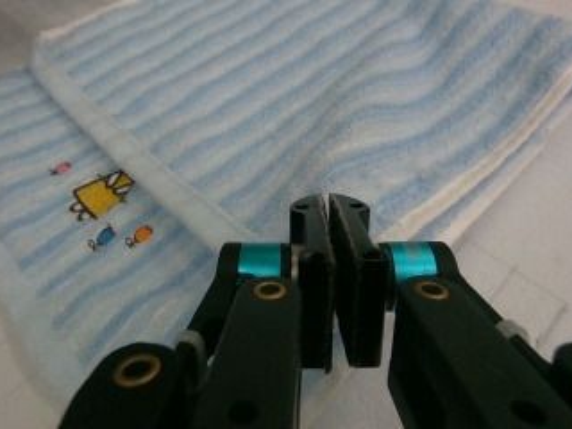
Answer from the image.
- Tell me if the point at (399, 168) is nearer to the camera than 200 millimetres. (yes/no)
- yes
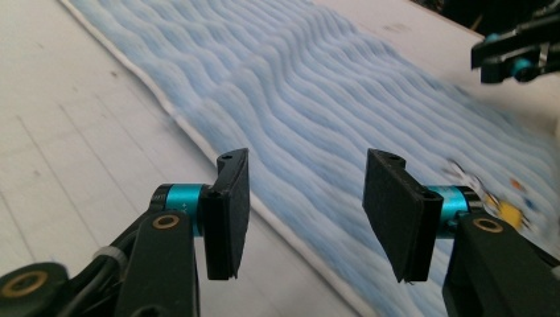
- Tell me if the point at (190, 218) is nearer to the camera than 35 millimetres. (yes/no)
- no
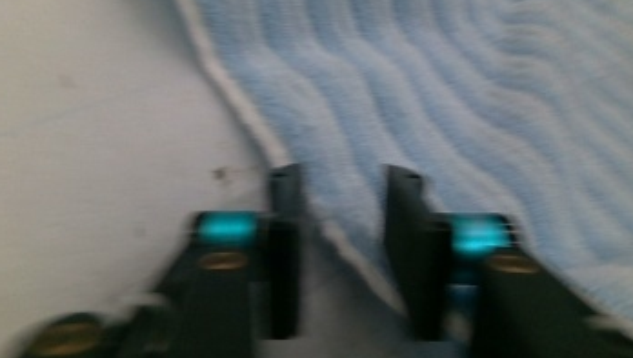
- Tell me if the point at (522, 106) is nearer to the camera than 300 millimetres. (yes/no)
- yes
